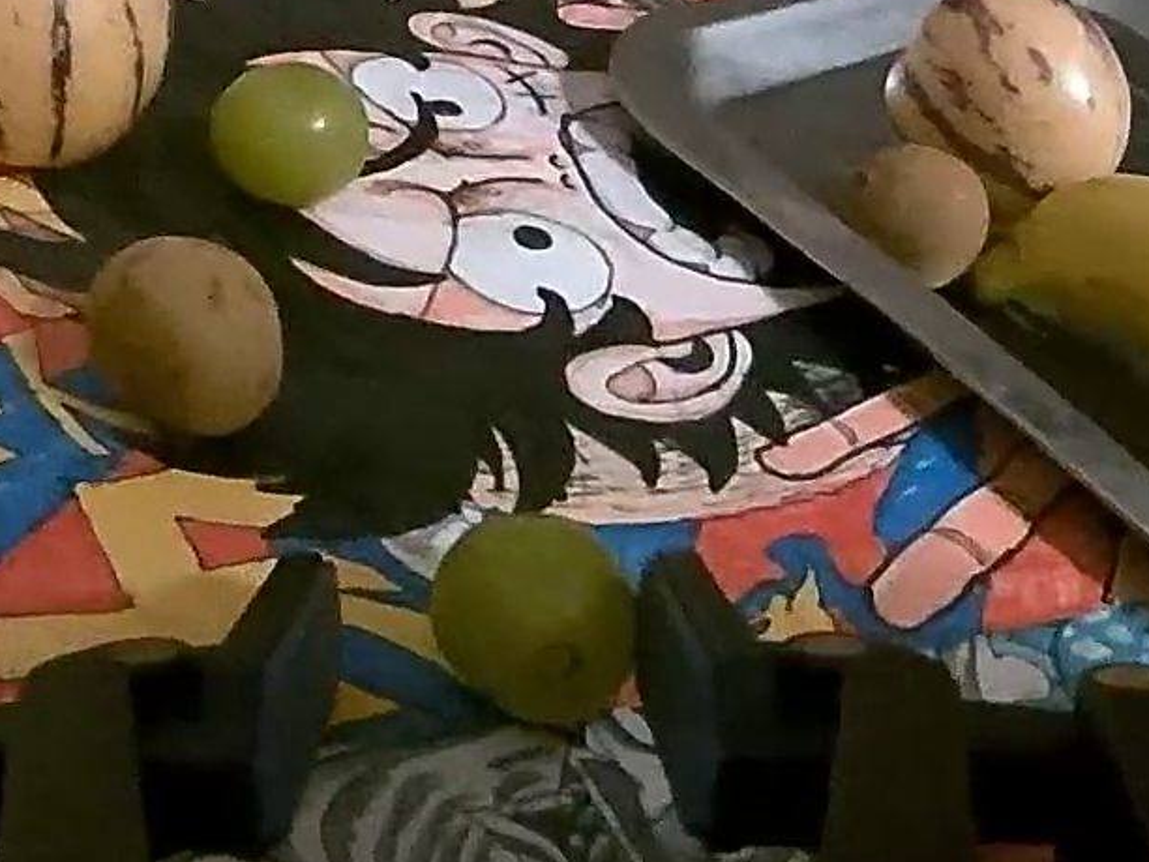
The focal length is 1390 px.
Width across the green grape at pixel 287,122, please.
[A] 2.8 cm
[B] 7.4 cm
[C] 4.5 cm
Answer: [A] 2.8 cm
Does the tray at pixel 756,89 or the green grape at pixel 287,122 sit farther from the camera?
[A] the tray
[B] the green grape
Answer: [A] the tray
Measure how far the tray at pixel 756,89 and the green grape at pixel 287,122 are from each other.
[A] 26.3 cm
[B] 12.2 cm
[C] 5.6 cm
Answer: [B] 12.2 cm
